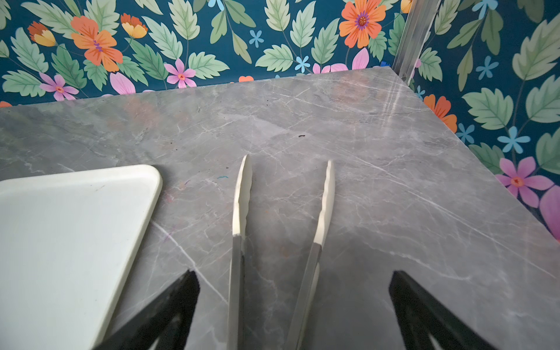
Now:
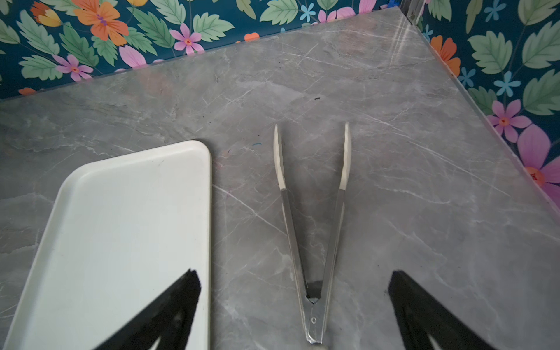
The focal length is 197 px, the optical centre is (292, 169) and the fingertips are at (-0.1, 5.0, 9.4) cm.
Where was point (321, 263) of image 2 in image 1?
out of view
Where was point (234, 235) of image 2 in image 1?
[155, 300]
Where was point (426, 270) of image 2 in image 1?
out of view
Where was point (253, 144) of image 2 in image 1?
[218, 177]
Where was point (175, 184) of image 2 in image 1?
[103, 216]
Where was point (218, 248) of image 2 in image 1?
[124, 320]
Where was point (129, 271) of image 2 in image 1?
out of view
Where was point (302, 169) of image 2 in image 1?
[271, 213]
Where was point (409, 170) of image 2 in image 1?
[409, 227]
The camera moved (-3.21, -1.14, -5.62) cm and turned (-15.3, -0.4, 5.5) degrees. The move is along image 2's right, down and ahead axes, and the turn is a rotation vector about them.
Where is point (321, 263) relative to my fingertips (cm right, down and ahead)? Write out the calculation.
Match in image 1: out of view, so can't triangulate
Depth by eye ≈ 21.7 cm
Right of the camera ≈ 3.2 cm
Down from the camera ≈ 9.8 cm
From the fingertips = (right, down, depth) - fingertips = (3.2, 9.8, 21.7) - (-0.1, 5.0, 9.4) = (3.3, 4.8, 12.3) cm
Between the fingers? no
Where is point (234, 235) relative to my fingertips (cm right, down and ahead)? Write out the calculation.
Match in image 1: (155, 300)
Lens distortion: small
Corrected for the turn = (155, 300) rotated by (15.3, 0.4, -5.5) degrees = (184, 244)
Shift in x = 184 - 234 = -50 px
Pixels from centre = 184 - 292 = -108 px
Depth = (focal length · move right - pixels from centre · move ahead) / shift = (197 · (-3.21) - (-108) · (-5.62)) / (-50) = (-632.37 - 606.96) / (-50) = -1239.33 / (-50) = 24.8 cm
Right of the camera ≈ -7.4 cm
Down from the camera ≈ 7.9 cm
From the fingertips = (right, down, depth) - fingertips = (-7.4, 7.9, 24.8) - (-0.1, 5.0, 9.4) = (-7.3, 2.9, 15.4) cm
Between the fingers? no
